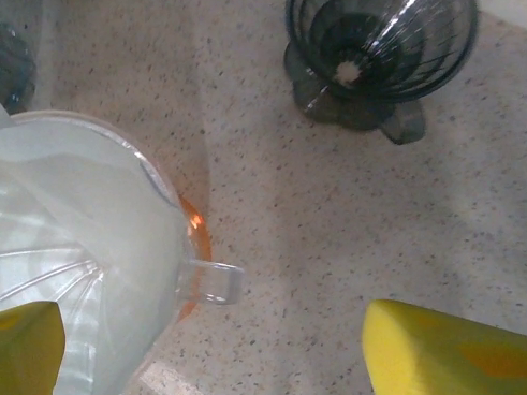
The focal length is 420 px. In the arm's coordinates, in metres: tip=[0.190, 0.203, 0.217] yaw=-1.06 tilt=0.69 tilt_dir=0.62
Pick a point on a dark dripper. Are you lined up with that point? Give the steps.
Dark dripper: pixel (381, 24)
Going straight down, the gripper lands at: (236, 282)
Gap right in the image ≈ 0.101 m
Gap up in the image ≈ 0.168 m
Image right, in the arm's axes = (cos(yaw), sin(yaw)) = (cos(-1.06), sin(-1.06)) = (0.489, -0.872)
Image up, in the arm's axes = (-sin(yaw), cos(yaw)) = (0.872, 0.489)
Move = gap right · image right + gap up · image up = 0.101 · (0.489, -0.872) + 0.168 · (0.872, 0.489) = (0.196, -0.006) m
New position = tip + move = (0.190, 0.203) + (0.196, -0.006) = (0.386, 0.197) m
Distance to move = √(0.196² + (-0.006)²) = 0.196 m
Lined up (within 0.02 m)? 0.196 ≥ 0.02, so no
